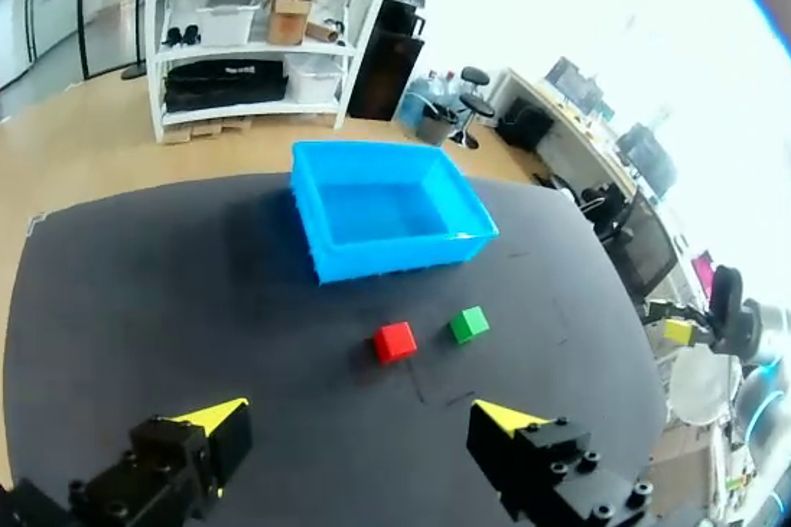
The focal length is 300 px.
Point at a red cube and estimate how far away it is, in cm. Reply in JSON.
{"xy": [394, 341], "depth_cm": 28.7}
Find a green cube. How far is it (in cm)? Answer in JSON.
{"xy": [468, 324], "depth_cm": 32.0}
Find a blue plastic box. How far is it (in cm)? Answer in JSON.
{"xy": [384, 207], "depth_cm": 40.8}
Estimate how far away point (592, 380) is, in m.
0.375
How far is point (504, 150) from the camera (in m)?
2.306
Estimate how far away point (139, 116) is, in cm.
137.1
